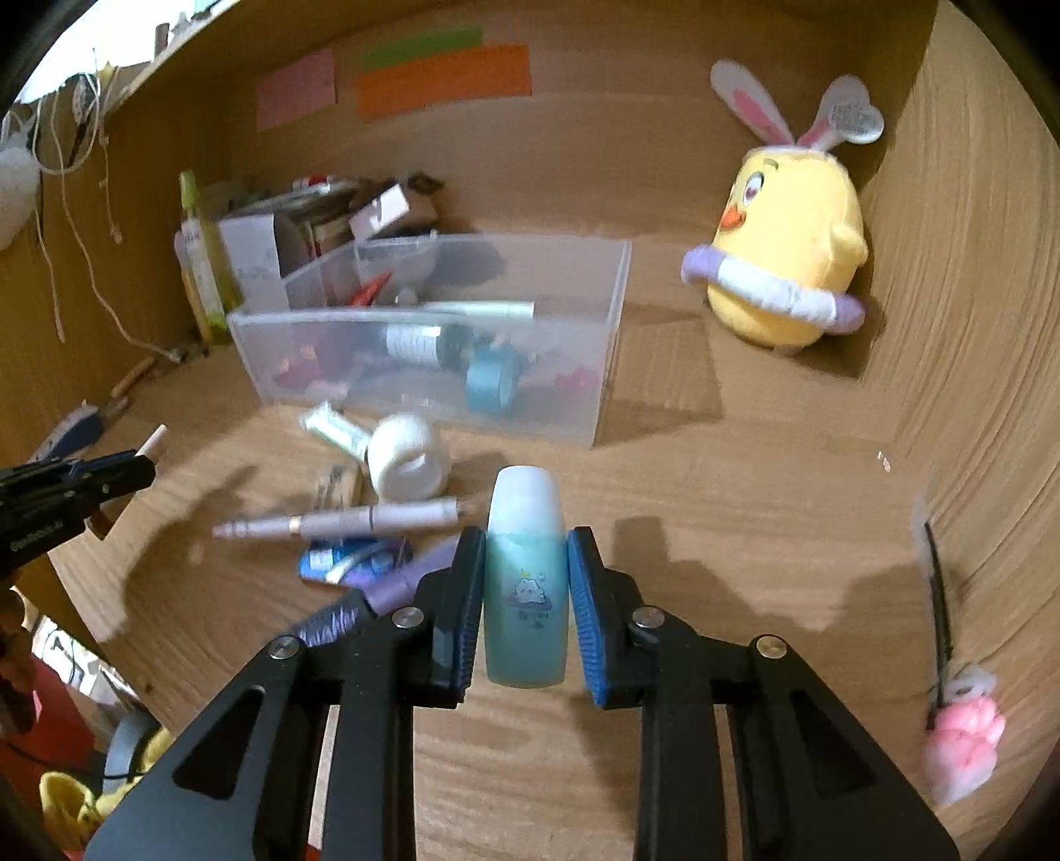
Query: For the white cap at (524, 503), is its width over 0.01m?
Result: yes
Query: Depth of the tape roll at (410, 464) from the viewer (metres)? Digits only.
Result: 0.18
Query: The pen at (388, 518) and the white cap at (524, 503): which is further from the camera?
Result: pen
